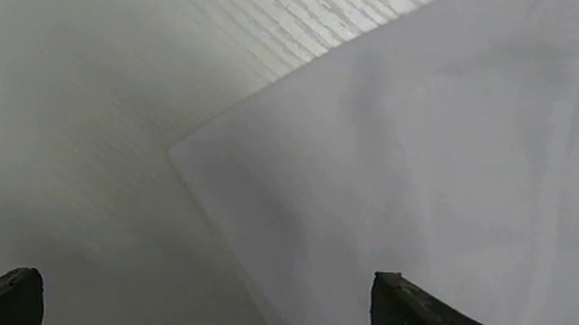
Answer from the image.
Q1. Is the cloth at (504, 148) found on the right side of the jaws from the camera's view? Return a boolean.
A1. True

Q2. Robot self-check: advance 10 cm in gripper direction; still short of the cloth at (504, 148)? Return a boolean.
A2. False

